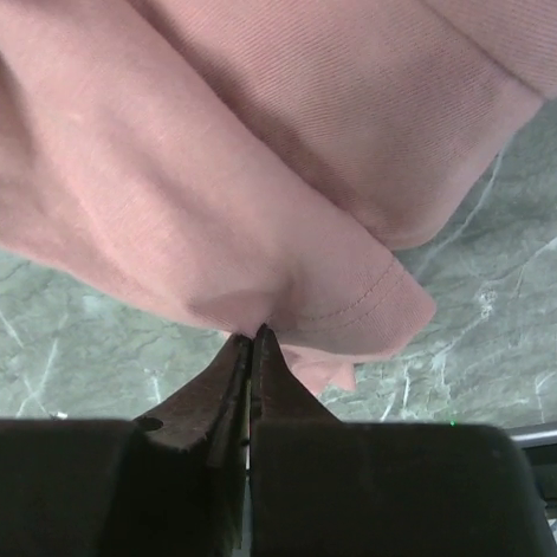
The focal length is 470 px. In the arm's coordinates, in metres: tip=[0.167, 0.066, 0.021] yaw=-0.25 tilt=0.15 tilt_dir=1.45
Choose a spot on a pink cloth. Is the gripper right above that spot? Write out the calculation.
Pink cloth: pixel (226, 162)
Going straight down, the gripper lands at: (256, 307)
Gap right in the image ≈ -0.005 m
Gap up in the image ≈ 0.060 m
Image right, in the arm's axes = (cos(yaw), sin(yaw)) = (cos(-0.25), sin(-0.25)) = (0.969, -0.247)
Image up, in the arm's axes = (-sin(yaw), cos(yaw)) = (0.247, 0.969)
Move = gap right · image right + gap up · image up = -0.005 · (0.969, -0.247) + 0.060 · (0.247, 0.969) = (0.010, 0.059) m
Target = tip + move = (0.167, 0.066) + (0.010, 0.059) = (0.177, 0.125) m
Length of the move = √(0.010² + 0.059²) = 0.060 m
Lined up (within 0.02 m)? 0.060 ≥ 0.02, so no
